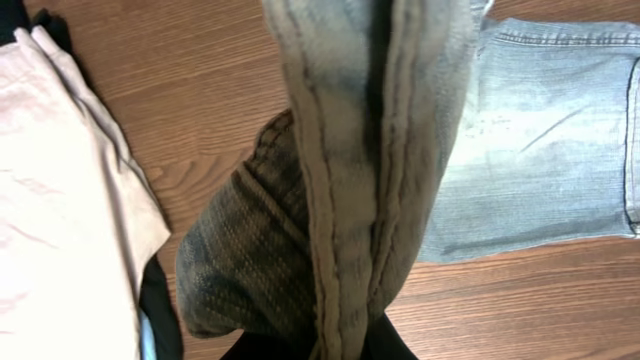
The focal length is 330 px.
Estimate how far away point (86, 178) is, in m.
0.347
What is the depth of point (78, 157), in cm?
34.6
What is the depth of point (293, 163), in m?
0.091
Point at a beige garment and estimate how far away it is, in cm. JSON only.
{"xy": [85, 231], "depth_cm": 34.8}
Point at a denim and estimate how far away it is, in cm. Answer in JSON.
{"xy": [541, 186], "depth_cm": 33.0}
